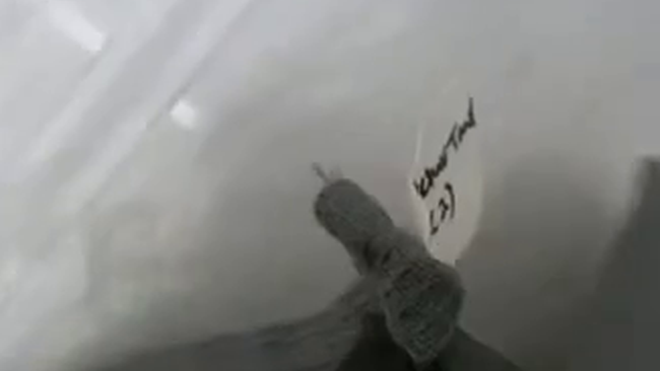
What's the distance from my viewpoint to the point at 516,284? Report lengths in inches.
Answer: ~7.3 inches
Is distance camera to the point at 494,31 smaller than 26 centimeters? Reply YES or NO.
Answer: YES
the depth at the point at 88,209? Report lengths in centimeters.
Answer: ~17.4 centimeters
